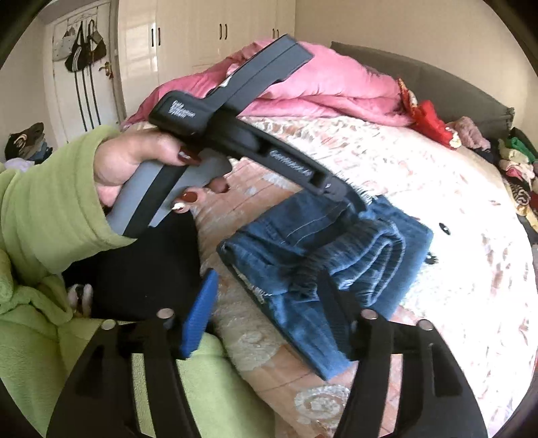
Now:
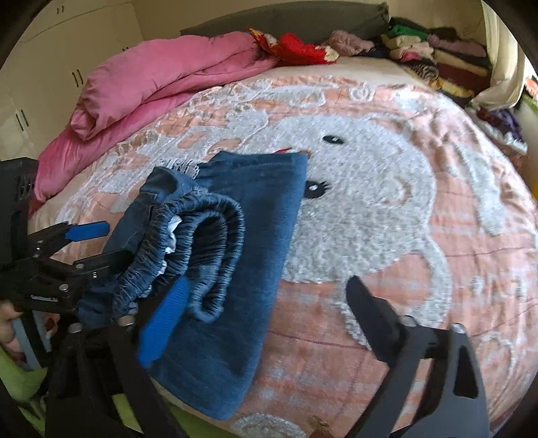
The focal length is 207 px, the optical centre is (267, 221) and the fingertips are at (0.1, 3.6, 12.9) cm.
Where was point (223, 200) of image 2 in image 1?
[401, 240]
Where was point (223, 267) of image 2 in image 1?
[385, 278]
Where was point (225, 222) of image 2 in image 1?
[390, 251]
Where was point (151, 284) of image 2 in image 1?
[349, 266]
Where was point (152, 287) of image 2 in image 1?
[344, 267]
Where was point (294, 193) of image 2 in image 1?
[423, 255]
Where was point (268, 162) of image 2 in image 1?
[414, 225]
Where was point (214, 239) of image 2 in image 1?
[381, 258]
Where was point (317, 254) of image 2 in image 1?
[419, 298]
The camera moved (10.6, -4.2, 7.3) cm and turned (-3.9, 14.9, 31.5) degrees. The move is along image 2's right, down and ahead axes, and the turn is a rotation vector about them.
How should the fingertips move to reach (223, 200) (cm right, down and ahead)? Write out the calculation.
In image 1: (401, 240)
Lens distortion: too large to triangulate
Depth by eye ~ 13.5 cm
Right of the camera = (x - centre x) * depth / focal length = (223 - 267) * 13.5 / 207 = -2.9 cm
Down from the camera = (y - centre y) * depth / focal length = (200 - 221) * 13.5 / 207 = -1.4 cm
From the fingertips = (right, down, depth) - fingertips = (-2.9, -1.4, 13.5) - (0.1, 3.6, 12.9) = (-3.0, -5.0, 0.6) cm
Would closing now pinch that exact spot? no
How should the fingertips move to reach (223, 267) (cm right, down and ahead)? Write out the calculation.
In image 1: (385, 278)
Lens distortion: too large to triangulate
Depth by eye ~ 13.2 cm
Right of the camera = (x - centre x) * depth / focal length = (223 - 267) * 13.2 / 207 = -2.8 cm
Down from the camera = (y - centre y) * depth / focal length = (267 - 221) * 13.2 / 207 = 2.9 cm
From the fingertips = (right, down, depth) - fingertips = (-2.8, 2.9, 13.2) - (0.1, 3.6, 12.9) = (-2.9, -0.7, 0.3) cm
Would closing now pinch that exact spot? maybe
